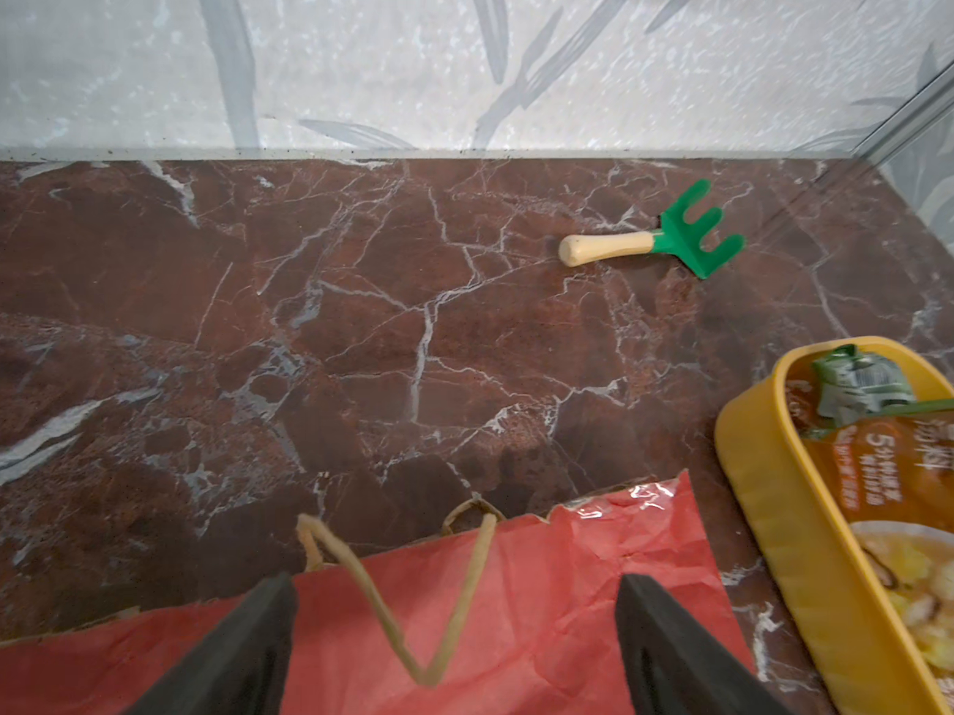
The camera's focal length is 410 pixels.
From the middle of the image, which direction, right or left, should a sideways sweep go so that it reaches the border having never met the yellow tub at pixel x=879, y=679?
left
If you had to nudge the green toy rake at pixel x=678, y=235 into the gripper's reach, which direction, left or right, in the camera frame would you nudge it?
left
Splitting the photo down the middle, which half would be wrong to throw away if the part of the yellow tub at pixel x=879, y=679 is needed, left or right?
right
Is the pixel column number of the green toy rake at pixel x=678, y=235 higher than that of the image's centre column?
yes
